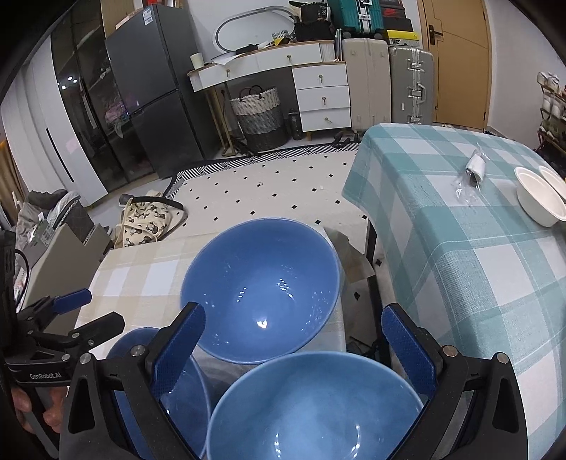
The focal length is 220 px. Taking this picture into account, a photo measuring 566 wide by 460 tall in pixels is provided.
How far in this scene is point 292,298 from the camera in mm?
253

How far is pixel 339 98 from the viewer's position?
3.814ft

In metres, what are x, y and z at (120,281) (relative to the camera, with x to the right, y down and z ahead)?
(-0.379, 0.083, 0.358)

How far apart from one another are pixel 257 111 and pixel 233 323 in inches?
55.31

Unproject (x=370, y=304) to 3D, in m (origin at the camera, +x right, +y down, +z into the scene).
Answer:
(0.231, 0.180, 0.603)

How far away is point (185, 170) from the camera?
147.7 centimetres

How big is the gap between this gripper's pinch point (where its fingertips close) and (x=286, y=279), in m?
0.137

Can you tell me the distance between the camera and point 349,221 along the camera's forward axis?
2.830 ft

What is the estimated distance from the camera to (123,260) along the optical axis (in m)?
0.404

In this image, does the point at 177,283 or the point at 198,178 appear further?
the point at 198,178

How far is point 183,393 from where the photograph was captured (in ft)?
0.617

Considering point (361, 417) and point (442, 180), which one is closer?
point (361, 417)

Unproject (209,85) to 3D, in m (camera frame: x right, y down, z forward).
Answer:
(-0.549, -1.037, 1.056)

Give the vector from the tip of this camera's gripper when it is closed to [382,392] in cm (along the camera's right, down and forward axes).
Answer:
(7.0, 8.2, 0.2)

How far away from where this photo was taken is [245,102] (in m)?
1.173

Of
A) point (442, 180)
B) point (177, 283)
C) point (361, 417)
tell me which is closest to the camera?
point (361, 417)

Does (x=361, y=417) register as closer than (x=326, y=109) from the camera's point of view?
Yes

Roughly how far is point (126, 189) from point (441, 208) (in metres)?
2.377

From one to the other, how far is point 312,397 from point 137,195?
1993mm

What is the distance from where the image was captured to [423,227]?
22.7 cm

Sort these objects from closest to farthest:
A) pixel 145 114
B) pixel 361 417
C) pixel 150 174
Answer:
pixel 361 417
pixel 145 114
pixel 150 174

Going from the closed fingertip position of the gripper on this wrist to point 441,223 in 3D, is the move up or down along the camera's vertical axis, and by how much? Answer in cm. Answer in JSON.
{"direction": "up", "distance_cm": 6.1}

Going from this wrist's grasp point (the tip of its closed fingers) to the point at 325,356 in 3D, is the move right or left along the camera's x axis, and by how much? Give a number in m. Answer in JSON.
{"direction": "right", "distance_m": 0.024}

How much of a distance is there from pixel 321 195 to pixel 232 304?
82.7 cm

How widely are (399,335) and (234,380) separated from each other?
0.218m

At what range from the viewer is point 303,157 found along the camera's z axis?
128.8cm

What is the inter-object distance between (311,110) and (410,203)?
1.292m
